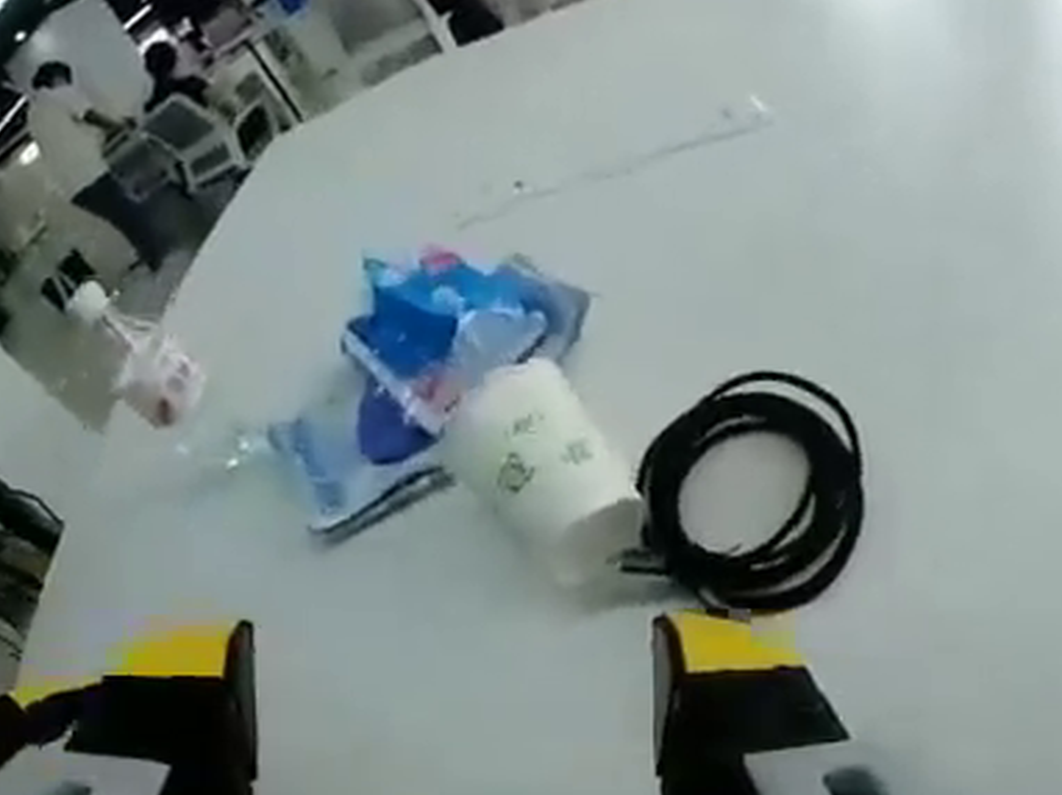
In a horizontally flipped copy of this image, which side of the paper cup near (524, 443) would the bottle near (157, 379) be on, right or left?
right
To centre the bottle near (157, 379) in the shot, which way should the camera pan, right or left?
left
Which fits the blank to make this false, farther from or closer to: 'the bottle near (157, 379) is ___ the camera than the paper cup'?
closer to
